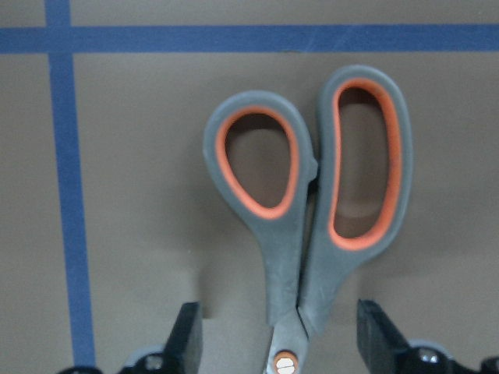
Prompt: Looking down from my wrist, is the handle at (335, 255) off to my left? True or false?
Response: false

Prompt: What lateral and vertical jog brings the TCP onto the line toward the scissors?
Response: right by 0.8 centimeters, then up by 1.2 centimeters

